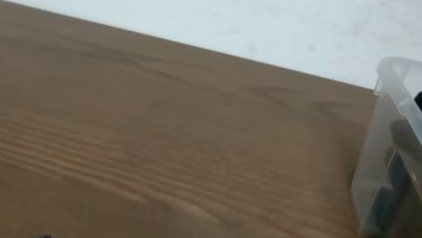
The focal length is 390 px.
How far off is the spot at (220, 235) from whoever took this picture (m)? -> Approximately 0.312 meters
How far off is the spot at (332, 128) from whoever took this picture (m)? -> Approximately 0.474 meters
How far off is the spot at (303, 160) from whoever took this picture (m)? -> Approximately 0.413 meters
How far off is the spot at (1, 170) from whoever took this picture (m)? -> Approximately 0.336 meters
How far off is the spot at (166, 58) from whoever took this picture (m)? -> Approximately 0.567 meters
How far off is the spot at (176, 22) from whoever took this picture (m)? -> Approximately 0.614 meters
